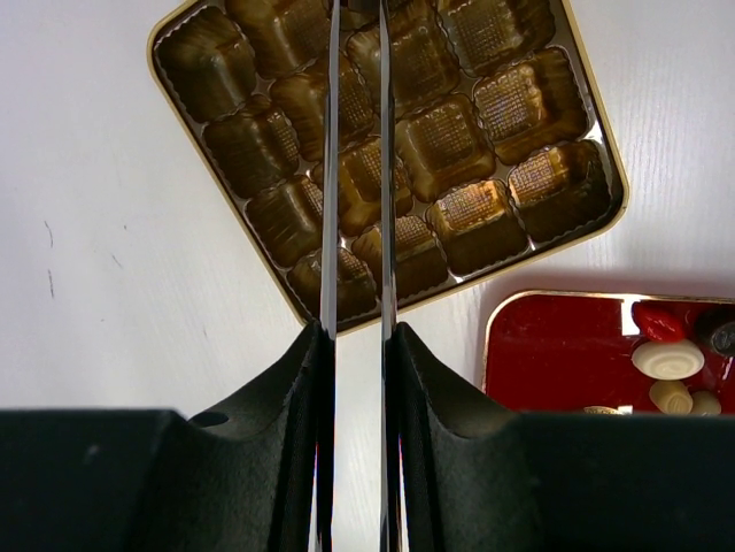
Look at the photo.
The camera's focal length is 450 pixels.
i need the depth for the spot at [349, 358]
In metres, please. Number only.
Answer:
0.328
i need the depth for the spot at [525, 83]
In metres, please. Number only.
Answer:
0.236
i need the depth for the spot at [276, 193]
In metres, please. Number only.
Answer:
0.243
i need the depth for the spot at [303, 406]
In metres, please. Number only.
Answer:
0.085
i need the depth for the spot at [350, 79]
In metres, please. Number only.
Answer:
0.236
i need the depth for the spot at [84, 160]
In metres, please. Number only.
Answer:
0.301
